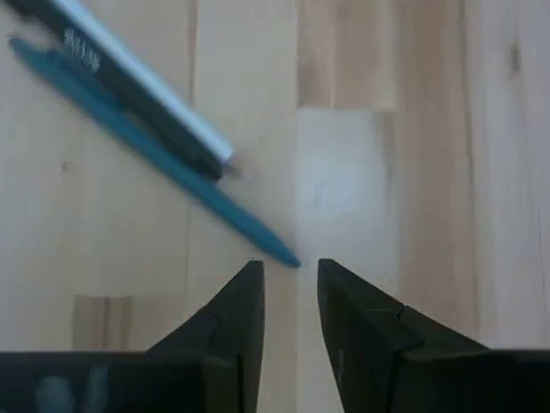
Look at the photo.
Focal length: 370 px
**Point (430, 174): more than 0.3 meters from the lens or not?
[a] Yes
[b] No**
b

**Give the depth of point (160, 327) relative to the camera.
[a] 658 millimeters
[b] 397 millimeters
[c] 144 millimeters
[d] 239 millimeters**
c

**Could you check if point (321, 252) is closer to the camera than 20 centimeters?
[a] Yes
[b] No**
a

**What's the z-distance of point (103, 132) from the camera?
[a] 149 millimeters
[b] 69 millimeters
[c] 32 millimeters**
a

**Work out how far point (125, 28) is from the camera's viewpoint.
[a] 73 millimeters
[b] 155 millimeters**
b

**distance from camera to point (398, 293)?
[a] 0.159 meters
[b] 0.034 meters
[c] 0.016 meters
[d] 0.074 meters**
a

